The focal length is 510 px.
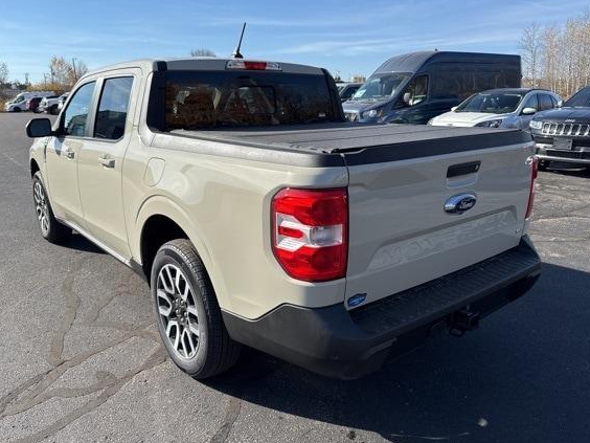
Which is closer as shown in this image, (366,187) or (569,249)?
(366,187)

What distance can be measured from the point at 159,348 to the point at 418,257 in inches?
76.4

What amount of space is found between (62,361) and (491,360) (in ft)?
9.16

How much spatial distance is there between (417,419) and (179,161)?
1.92m

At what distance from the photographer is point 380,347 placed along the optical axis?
7.55 feet

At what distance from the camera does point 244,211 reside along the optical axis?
2396mm

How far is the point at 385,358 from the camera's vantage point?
2386 mm

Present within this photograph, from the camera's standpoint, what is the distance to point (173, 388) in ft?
9.99

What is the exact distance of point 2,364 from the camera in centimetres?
331

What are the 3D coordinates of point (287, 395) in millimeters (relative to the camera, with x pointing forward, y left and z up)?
(2970, 46, -1009)

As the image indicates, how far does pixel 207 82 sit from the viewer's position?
3.82 metres

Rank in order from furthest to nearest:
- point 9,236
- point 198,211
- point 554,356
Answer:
point 9,236 > point 554,356 > point 198,211

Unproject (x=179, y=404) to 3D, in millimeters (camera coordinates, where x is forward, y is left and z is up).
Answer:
(2881, 651, -1030)

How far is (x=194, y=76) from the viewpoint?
3735mm

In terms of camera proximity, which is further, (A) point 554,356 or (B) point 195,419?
(A) point 554,356

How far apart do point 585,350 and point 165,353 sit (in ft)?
9.27

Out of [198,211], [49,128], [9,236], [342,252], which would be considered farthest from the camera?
[9,236]

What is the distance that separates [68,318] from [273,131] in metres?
2.15

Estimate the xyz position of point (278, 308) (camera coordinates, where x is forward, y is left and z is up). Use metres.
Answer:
(2.34, 0.07, -0.40)

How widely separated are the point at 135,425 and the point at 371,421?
4.12ft

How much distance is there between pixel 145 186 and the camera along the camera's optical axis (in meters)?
3.19

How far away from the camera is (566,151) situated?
953 cm

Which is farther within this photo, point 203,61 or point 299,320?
point 203,61
